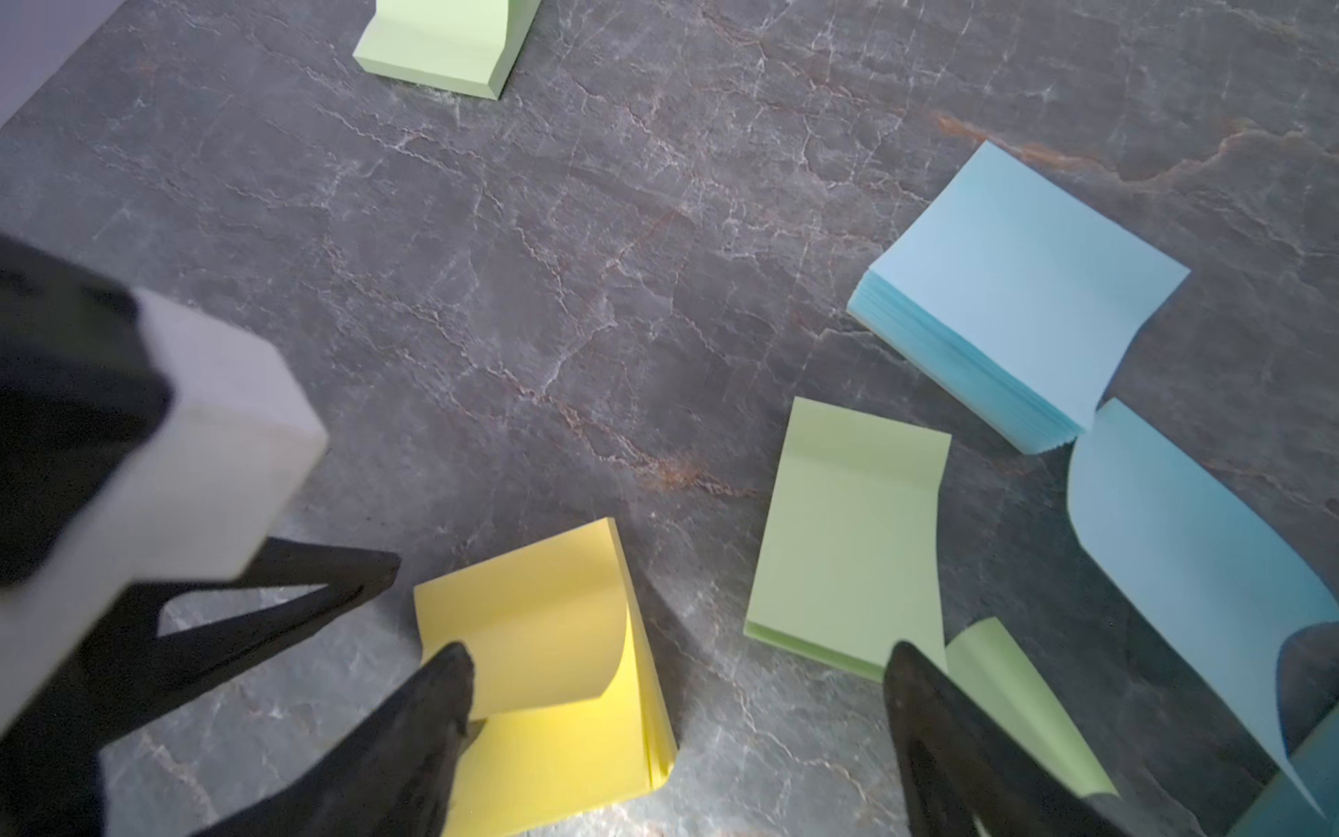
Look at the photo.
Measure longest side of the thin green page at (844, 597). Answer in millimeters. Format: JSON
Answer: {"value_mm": 74}
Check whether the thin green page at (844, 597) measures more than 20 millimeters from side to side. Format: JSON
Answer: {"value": true}
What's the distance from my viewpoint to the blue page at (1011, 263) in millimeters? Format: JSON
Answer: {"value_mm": 162}
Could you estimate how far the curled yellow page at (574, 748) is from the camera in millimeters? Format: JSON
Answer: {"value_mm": 152}
